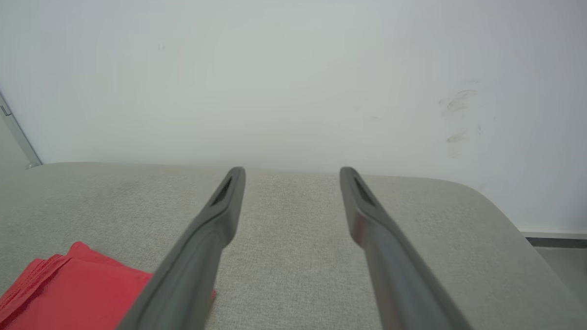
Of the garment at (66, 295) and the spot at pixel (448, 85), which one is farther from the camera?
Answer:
the spot at pixel (448, 85)
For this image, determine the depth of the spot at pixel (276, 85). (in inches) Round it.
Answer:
24 in
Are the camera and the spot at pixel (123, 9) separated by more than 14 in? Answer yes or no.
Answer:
yes
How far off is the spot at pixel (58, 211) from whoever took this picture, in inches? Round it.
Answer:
16 in
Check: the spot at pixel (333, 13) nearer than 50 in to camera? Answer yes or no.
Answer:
yes
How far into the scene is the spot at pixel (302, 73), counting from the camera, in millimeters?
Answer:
586 mm
